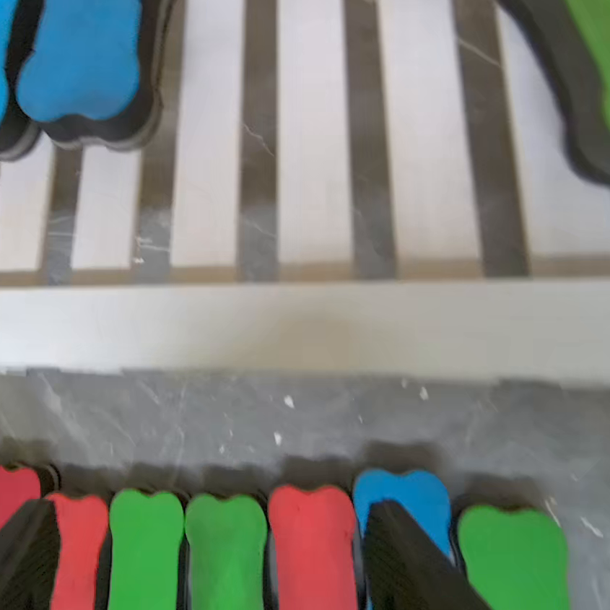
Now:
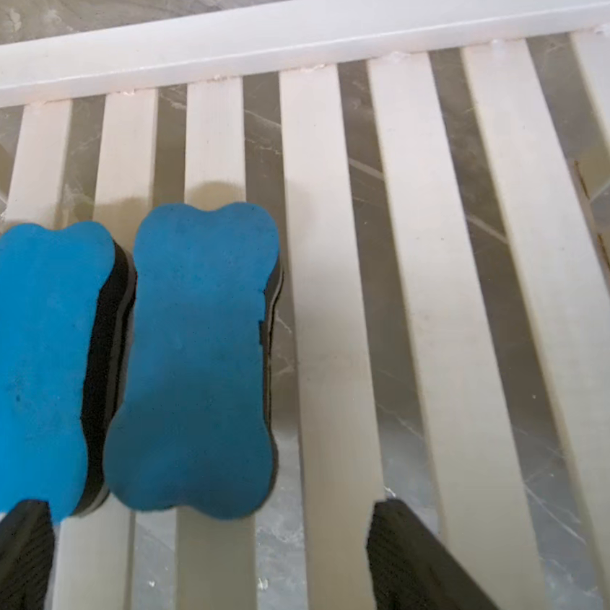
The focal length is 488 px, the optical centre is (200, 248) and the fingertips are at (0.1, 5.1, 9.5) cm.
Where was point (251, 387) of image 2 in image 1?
[129, 31]
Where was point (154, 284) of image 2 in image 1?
out of view
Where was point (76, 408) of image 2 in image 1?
[0, 61]
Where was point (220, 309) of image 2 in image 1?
out of view
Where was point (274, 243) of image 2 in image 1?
out of view
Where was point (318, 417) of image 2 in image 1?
[197, 80]
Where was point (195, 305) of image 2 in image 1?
out of view
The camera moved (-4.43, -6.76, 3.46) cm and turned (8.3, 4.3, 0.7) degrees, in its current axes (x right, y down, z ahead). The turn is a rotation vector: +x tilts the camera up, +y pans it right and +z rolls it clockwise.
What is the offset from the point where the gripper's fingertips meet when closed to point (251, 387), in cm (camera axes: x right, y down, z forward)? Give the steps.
Match in image 1: (129, 31)
Lens distortion: small, but non-square pixels can throw off triangulation
Estimated depth ≈ 11.2 cm
Right of the camera ≈ 1.2 cm
Down from the camera ≈ 3.0 cm
Offset = (right, down, depth) - fingertips = (1.2, 3.0, 11.2) - (0.1, 5.1, 9.5) = (1.1, -2.1, 1.7) cm
If I closed now, would that point be between the fingertips? no
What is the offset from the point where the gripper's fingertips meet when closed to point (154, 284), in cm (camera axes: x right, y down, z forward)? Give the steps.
Match in image 1: out of view, so can't triangulate
Estimated depth ≈ 12.6 cm
Right of the camera = (x - centre x) × depth / focal length = (154 - 200) × 12.6 / 488 = -1.2 cm
Down from the camera = (y - centre y) × depth / focal length = (284 - 248) × 12.6 / 488 = 0.9 cm
Offset = (right, down, depth) - fingertips = (-1.2, 0.9, 12.6) - (0.1, 5.1, 9.5) = (-1.3, -4.2, 3.1) cm
If I closed now, would that point be between the fingertips? no
